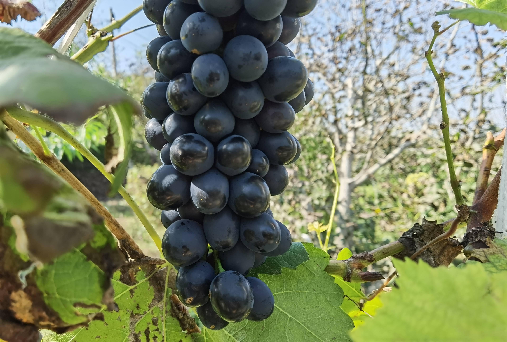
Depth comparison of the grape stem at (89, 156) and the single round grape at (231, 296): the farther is the grape stem.
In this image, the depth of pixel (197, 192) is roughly 7.8 inches.
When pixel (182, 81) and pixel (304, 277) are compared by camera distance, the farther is pixel (304, 277).
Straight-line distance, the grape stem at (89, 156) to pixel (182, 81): 3.2 inches.
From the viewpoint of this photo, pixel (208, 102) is 8.0 inches away.
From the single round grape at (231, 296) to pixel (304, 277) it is 2.9 inches.
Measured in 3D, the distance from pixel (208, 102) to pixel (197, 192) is 1.7 inches.
